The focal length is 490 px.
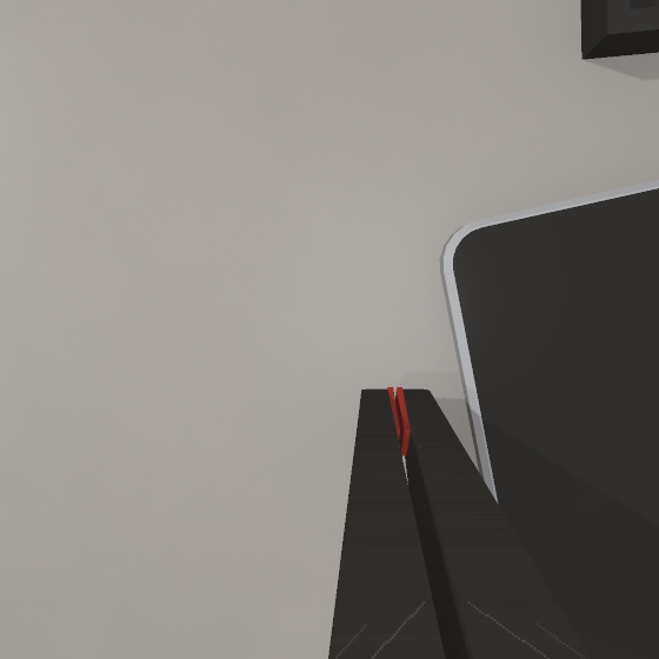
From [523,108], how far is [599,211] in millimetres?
32

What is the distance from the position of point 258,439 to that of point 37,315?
2.70 inches

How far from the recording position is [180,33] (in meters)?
0.122

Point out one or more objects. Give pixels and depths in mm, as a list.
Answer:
- phone [570, 398]: 118 mm

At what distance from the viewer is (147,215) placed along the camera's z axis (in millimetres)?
127

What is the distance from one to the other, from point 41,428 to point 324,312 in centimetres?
8.5

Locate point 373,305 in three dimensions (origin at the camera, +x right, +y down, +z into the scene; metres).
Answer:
(0.011, -0.006, 0.126)

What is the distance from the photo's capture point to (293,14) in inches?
4.73

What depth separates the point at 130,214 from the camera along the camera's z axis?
127 mm

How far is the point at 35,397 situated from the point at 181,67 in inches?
3.78

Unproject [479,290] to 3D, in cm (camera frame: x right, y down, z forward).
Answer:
(3.6, -0.9, 11.7)

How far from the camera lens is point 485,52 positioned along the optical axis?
0.119 meters

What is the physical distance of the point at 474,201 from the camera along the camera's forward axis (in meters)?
0.123

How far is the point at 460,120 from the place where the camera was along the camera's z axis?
12.1 cm

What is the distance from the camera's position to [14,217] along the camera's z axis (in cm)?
12.9
